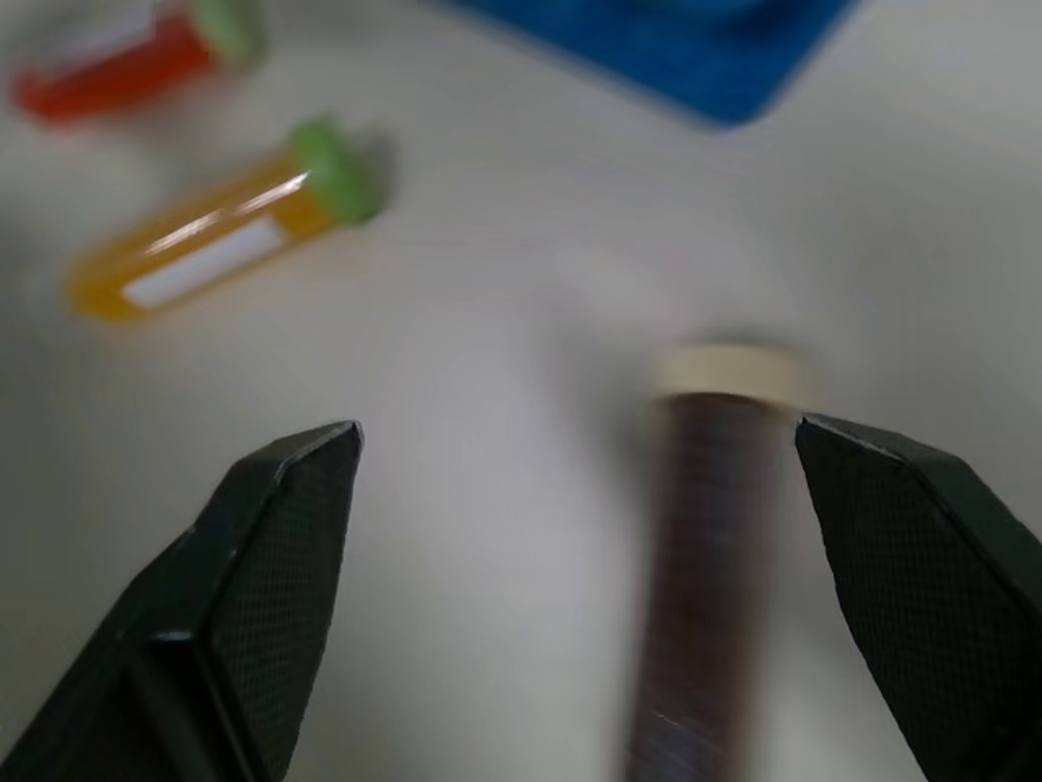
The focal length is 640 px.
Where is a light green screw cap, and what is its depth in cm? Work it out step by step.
Location: (342, 183)
Edges: (311, 187), (357, 156)
Size in the image = sqrt((357 - 311)^2 + (187 - 156)^2) = 55 px
Actual size ≈ 1.8 cm
Depth = focal length * actual size / size in the image = 640 * 1.8 / 55 = 20.9 cm
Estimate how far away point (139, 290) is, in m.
0.220
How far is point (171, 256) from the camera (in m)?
0.213
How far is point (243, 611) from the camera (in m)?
0.061
